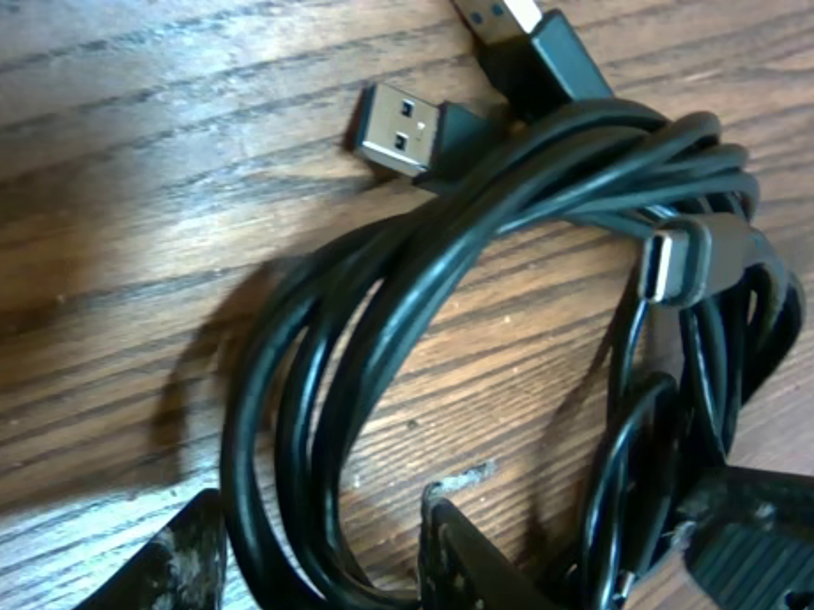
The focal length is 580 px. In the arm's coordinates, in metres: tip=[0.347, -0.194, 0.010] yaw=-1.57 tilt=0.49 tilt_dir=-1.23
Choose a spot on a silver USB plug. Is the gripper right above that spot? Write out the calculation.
Silver USB plug: pixel (399, 117)
Spot straight below the gripper: (321, 516)
Offset right in the image ≈ 0.020 m
Offset up in the image ≈ 0.065 m
Image right, in the arm's axes = (cos(yaw), sin(yaw)) = (cos(-1.57), sin(-1.57)) = (0.001, -1.000)
Image up, in the arm's axes = (-sin(yaw), cos(yaw)) = (1.000, 0.001)
Move = offset right × image right + offset up × image up = 0.020 × (0.001, -1.000) + 0.065 × (1.000, 0.001) = (0.065, -0.020) m
Target = tip + move = (0.347, -0.194) + (0.065, -0.020) = (0.412, -0.214) m
Distance to move = √(0.065² + (-0.020)²) = 0.068 m
Lined up (within 0.02 m)? 0.068 ≥ 0.02, so no
